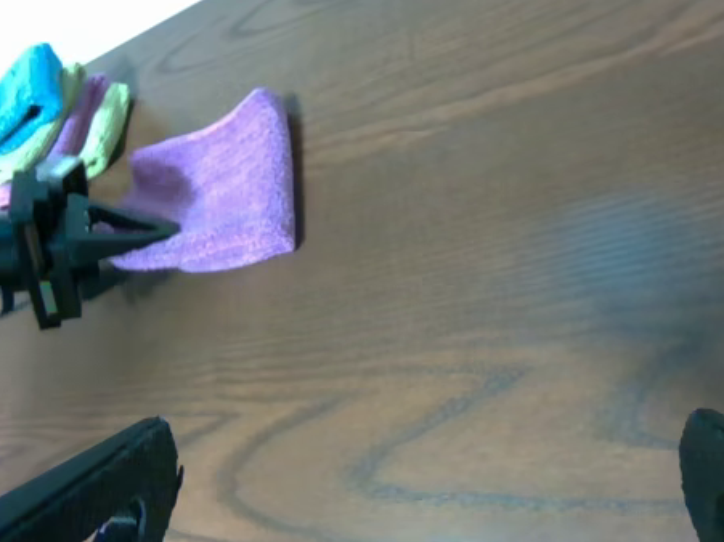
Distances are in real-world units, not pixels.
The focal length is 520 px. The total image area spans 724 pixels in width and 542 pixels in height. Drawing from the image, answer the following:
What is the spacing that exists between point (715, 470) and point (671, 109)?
26.4 centimetres

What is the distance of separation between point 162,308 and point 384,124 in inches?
9.10

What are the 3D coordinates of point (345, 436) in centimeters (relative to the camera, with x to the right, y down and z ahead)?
(-0.8, 9.5, 30.2)

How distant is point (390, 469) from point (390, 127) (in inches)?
9.53

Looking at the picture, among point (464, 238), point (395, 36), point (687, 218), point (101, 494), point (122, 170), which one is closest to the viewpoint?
point (101, 494)

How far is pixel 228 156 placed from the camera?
0.44 m

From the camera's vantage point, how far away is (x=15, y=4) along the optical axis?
72.3 cm

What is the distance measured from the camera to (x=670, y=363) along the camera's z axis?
0.23 meters

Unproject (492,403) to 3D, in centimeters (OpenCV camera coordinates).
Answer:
(6.8, 6.9, 26.5)

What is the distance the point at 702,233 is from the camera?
0.798ft

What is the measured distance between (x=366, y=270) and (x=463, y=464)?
13.9cm

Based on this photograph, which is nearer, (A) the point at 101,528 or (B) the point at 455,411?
(A) the point at 101,528

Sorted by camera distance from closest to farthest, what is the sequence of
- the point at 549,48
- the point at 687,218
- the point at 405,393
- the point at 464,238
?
the point at 687,218 → the point at 405,393 → the point at 464,238 → the point at 549,48

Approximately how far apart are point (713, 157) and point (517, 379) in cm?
15.7

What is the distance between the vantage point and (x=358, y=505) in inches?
11.06

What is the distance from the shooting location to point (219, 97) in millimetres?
539

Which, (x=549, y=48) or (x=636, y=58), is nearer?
(x=636, y=58)

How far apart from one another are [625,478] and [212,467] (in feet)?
0.81

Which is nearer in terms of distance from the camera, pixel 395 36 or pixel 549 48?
pixel 549 48

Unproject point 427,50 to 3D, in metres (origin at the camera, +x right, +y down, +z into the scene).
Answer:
(0.053, -0.175, 0.406)

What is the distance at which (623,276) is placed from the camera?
0.26 meters

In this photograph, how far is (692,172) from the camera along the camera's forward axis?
0.26 m

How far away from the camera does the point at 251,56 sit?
541 mm
